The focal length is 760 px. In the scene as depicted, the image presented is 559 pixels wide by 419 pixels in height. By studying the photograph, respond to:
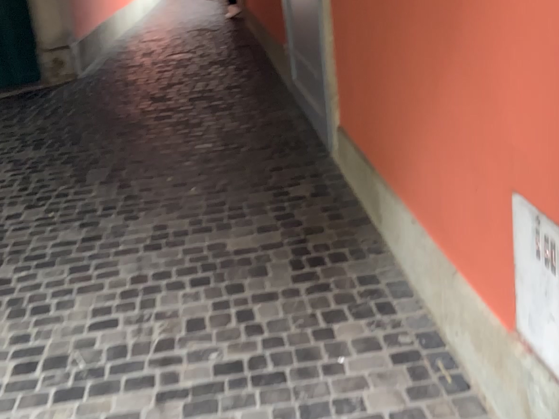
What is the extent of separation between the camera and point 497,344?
201cm

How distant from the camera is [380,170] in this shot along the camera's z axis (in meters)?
2.96

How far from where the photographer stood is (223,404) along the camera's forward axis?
7.70 feet

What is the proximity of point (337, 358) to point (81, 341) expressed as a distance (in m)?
0.93

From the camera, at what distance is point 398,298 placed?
9.14ft

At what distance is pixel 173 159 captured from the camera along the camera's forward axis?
4405 millimetres

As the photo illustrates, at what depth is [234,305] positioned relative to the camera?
2869 millimetres

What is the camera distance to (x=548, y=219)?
1.62 m

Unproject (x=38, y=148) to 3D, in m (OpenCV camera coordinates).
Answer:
(-1.56, -0.39, 4.89)

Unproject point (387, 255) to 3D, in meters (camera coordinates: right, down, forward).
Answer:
(0.43, 0.18, 3.04)

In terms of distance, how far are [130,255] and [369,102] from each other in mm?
1234

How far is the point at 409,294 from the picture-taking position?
2.79 m

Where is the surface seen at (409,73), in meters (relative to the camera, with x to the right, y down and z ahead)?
(0.42, -0.44, 2.43)

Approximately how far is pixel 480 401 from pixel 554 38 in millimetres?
1165

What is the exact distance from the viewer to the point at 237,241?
3359mm
